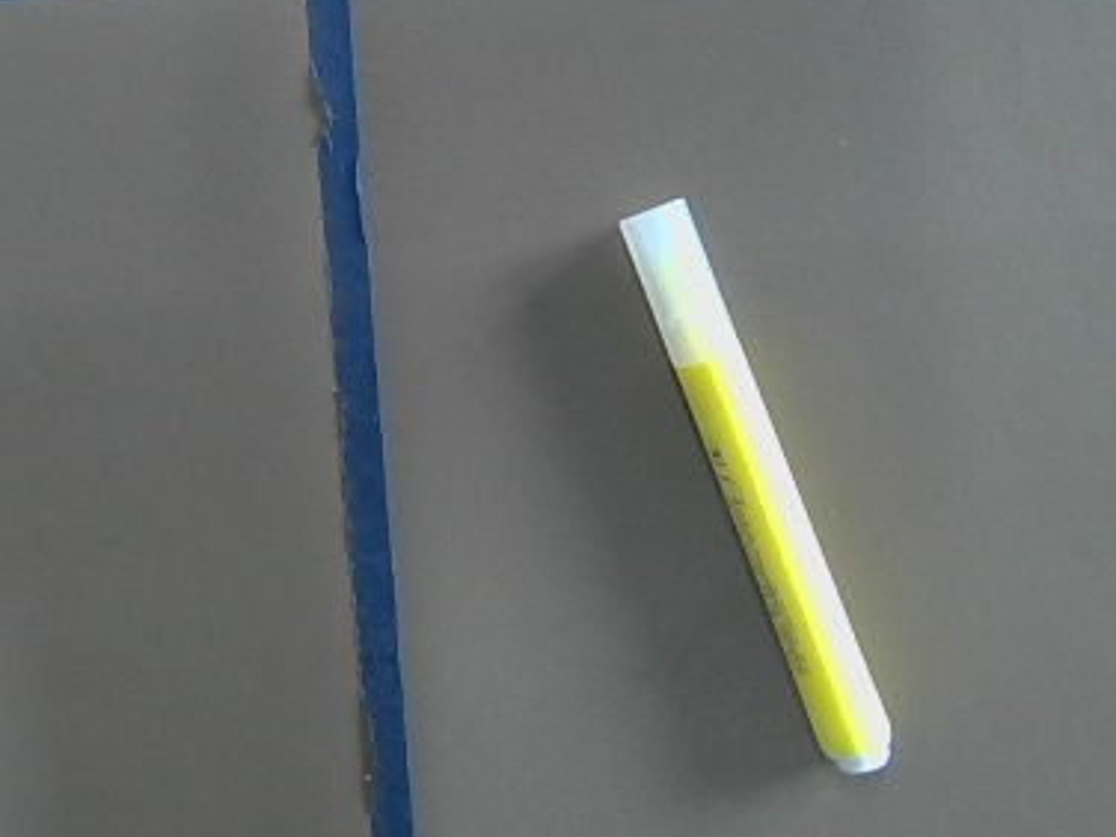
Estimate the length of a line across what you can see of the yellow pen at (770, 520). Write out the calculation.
True size ~ 13.4 cm
Edge pixels: (650, 212), (868, 770)
Size in pixels = sqrt((868 - 650)**2 + (770 - 212)**2) = 599 px
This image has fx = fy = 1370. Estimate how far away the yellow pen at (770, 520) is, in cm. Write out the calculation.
Distance from the camera = focal length * true size / size in pixels = 1370 * 13.4 / 599 = 30.6 cm
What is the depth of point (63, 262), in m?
0.334
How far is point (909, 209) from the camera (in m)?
0.312
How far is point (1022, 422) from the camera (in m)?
0.309
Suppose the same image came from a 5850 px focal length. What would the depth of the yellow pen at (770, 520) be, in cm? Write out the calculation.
Distance from the camera = focal length * true size / size in pixels = 5850 * 13.4 / 599 = 130.9 cm
